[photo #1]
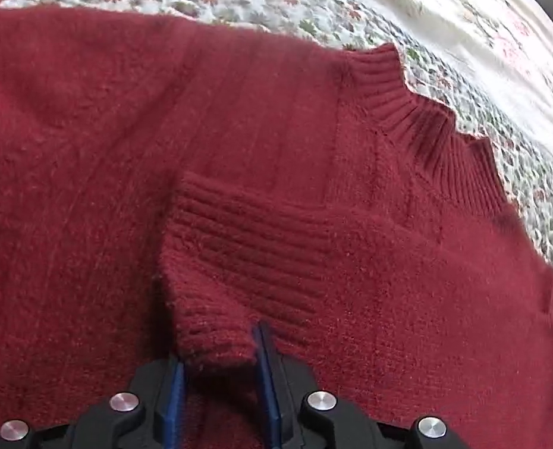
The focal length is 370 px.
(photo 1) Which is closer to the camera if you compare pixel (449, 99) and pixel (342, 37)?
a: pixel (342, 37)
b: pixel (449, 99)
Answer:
a
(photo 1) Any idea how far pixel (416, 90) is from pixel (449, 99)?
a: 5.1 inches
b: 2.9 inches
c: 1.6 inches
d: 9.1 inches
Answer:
c
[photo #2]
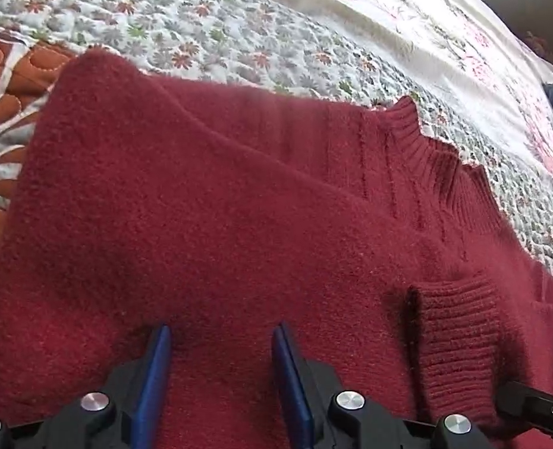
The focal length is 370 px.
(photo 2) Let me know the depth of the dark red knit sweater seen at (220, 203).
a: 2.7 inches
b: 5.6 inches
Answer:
b
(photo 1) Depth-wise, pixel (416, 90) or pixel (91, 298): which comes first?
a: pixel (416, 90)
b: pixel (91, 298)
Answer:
b
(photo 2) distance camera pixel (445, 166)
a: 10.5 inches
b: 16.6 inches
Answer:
a
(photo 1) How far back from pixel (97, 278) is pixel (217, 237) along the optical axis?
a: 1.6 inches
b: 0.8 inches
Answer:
b
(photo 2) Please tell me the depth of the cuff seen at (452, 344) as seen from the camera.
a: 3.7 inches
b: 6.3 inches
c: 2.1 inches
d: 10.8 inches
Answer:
b
